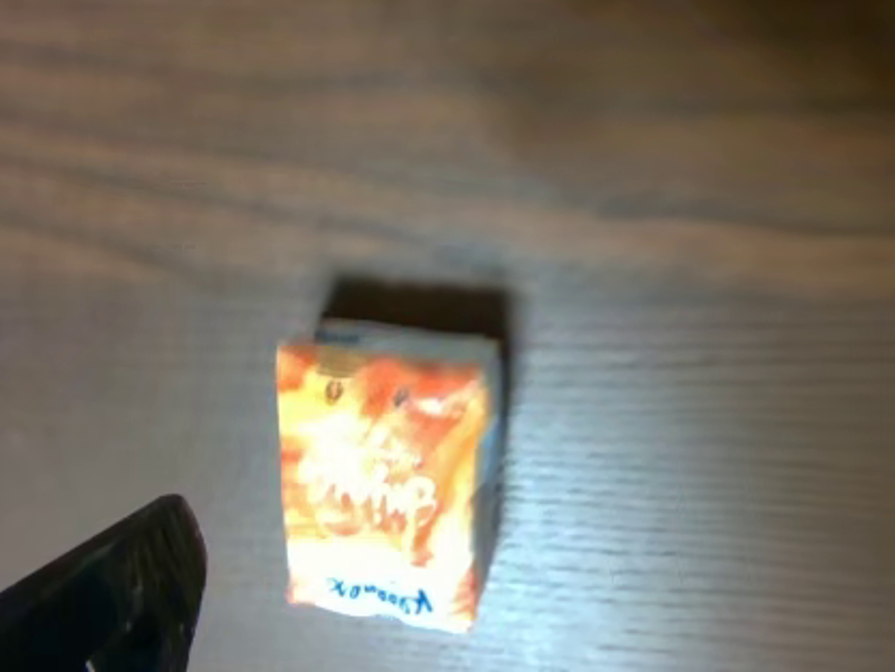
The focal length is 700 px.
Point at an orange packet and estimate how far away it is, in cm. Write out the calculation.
Pixel: (389, 391)
Edges: (388, 327), (388, 615)
Apparent size = 615 − 327 = 288 px
Actual size ≈ 7.3 cm
Depth = focal length × actual size ÷ apparent size = 700 × 7.3 ÷ 288 = 17.7 cm
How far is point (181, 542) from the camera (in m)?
0.090
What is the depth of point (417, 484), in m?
0.166
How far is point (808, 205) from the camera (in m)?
0.171
